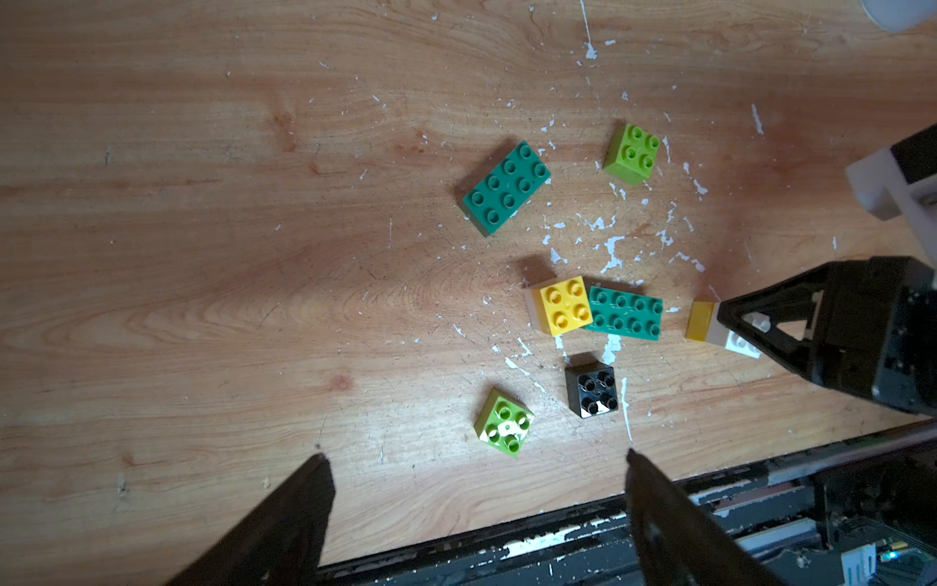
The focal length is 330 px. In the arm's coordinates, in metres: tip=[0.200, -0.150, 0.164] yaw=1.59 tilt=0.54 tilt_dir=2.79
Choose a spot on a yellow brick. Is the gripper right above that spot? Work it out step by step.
Yellow brick: at (564, 304)
Spot straight below the gripper: (430, 364)
Gap right in the image ≈ 0.087 m
Gap up in the image ≈ 0.042 m
Image right, in the arm's axes = (cos(yaw), sin(yaw)) = (cos(1.59), sin(1.59)) = (-0.019, 1.000)
Image up, in the arm's axes = (-sin(yaw), cos(yaw)) = (-1.000, -0.019)
Move = gap right × image right + gap up × image up = 0.087 × (-0.019, 1.000) + 0.042 × (-1.000, -0.019) = (-0.044, 0.086) m
Goal = tip + move = (0.200, -0.150) + (-0.044, 0.086) = (0.156, -0.064) m
Length of the move = √((-0.044)² + 0.086²) = 0.097 m
Lined up (within 0.02 m)? 0.097 ≥ 0.02, so no
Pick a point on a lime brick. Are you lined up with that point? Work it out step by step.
Lime brick: at (504, 420)
Spot straight below the gripper: (430, 364)
Gap right in the image ≈ 0.049 m
Gap up in the image ≈ -0.034 m
Image right, in the arm's axes = (cos(yaw), sin(yaw)) = (cos(1.59), sin(1.59)) = (-0.019, 1.000)
Image up, in the arm's axes = (-sin(yaw), cos(yaw)) = (-1.000, -0.019)
Move = gap right × image right + gap up × image up = 0.049 × (-0.019, 1.000) + (-0.034) × (-1.000, -0.019) = (0.033, 0.050) m
Goal = tip + move = (0.200, -0.150) + (0.033, 0.050) = (0.233, -0.100) m
Length of the move = √(0.033² + 0.050²) = 0.060 m
Lined up (within 0.02 m)? 0.060 ≥ 0.02, so no
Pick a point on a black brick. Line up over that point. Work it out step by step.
Black brick: at (590, 390)
Spot straight below the gripper: (430, 364)
Gap right in the image ≈ 0.116 m
Gap up in the image ≈ -0.018 m
Image right, in the arm's axes = (cos(yaw), sin(yaw)) = (cos(1.59), sin(1.59)) = (-0.019, 1.000)
Image up, in the arm's axes = (-sin(yaw), cos(yaw)) = (-1.000, -0.019)
Move = gap right × image right + gap up × image up = 0.116 × (-0.019, 1.000) + (-0.018) × (-1.000, -0.019) = (0.016, 0.116) m
Goal = tip + move = (0.200, -0.150) + (0.016, 0.116) = (0.216, -0.034) m
Length of the move = √(0.016² + 0.116²) = 0.117 m
Lined up to begin with (within 0.02 m)? 0.117 ≥ 0.02, so no
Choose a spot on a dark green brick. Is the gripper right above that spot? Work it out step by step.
Dark green brick: at (625, 312)
Spot straight below the gripper: (430, 364)
Gap right in the image ≈ 0.148 m
Gap up in the image ≈ 0.035 m
Image right, in the arm's axes = (cos(yaw), sin(yaw)) = (cos(1.59), sin(1.59)) = (-0.019, 1.000)
Image up, in the arm's axes = (-sin(yaw), cos(yaw)) = (-1.000, -0.019)
Move = gap right × image right + gap up × image up = 0.148 × (-0.019, 1.000) + 0.035 × (-1.000, -0.019) = (-0.038, 0.147) m
Goal = tip + move = (0.200, -0.150) + (-0.038, 0.147) = (0.162, -0.003) m
Length of the move = √((-0.038)² + 0.147²) = 0.152 m
Lined up (within 0.02 m)? 0.152 ≥ 0.02, so no
